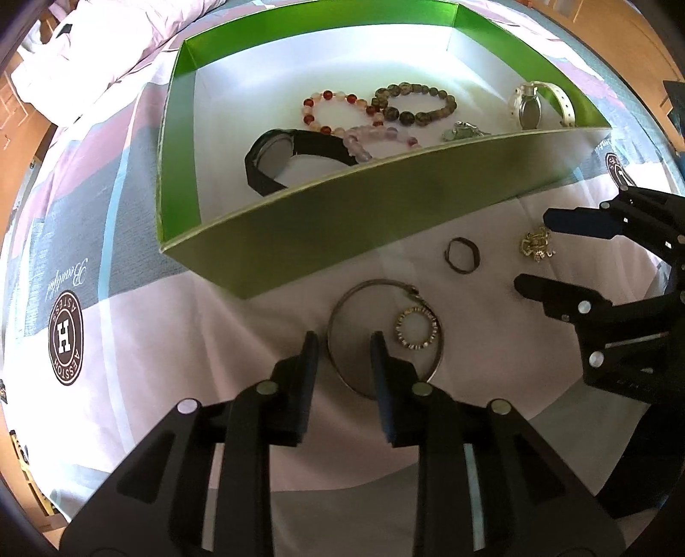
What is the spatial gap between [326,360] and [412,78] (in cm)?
23.9

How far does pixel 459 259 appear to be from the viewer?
0.14 m

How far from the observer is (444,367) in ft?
0.39

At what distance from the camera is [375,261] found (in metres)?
0.14

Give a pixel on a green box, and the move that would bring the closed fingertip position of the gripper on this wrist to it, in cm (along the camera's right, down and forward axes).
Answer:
[342, 214], offset (0.0, -5.5, -4.1)

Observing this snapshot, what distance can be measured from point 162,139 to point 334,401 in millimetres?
139

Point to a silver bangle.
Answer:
[342, 300]

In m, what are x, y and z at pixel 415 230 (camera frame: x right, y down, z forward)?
(0.038, -0.023, 0.135)

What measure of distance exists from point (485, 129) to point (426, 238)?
0.12m

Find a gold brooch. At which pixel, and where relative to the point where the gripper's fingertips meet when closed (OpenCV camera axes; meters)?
(537, 246), offset (0.126, -0.052, 0.005)

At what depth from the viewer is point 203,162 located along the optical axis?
146mm

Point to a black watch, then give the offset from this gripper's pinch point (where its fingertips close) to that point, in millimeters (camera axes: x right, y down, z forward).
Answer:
[278,157], offset (-37, -102, 9)

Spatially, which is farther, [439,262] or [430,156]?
[439,262]

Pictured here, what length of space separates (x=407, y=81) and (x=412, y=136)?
0.274 feet

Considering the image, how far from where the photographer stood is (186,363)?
121mm

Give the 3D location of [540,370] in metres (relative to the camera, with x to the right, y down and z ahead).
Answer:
(0.116, 0.057, 0.115)

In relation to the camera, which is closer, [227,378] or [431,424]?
[431,424]

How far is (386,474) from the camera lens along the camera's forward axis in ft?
0.34

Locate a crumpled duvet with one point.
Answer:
[106,52]

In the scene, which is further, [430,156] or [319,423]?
[319,423]

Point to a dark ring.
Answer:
(462, 254)

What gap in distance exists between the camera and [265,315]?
0.13m

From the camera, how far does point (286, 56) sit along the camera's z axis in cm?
17.3
